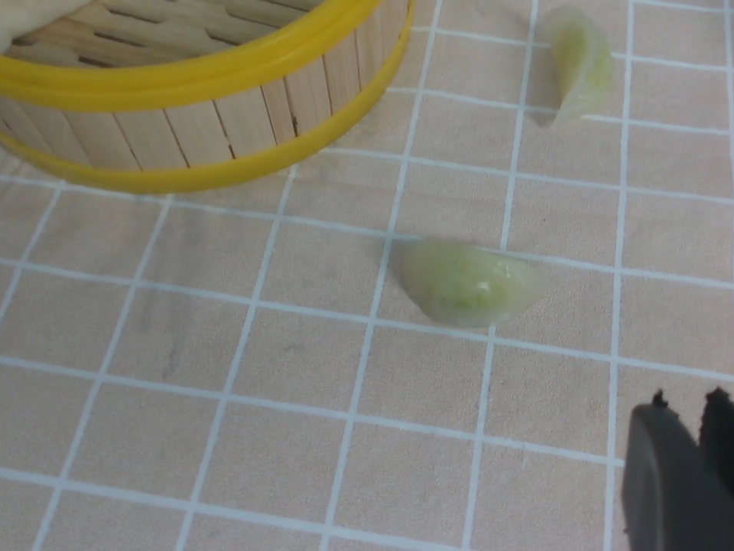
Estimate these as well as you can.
**Question:** Along the viewing direction, how far away is the surface at x=118, y=456 (meters)? Roughly is fine. Answer in a sentence.
**Answer:** Its depth is about 0.27 m.

**Question:** does the camera sit more than 0.55 m from the surface at x=618, y=370
Return a boolean.
**Answer:** false

**Question:** The surface at x=374, y=278 — depth (meters)? Roughly is fine. Tell me briefly.
**Answer:** 0.29 m from the camera.

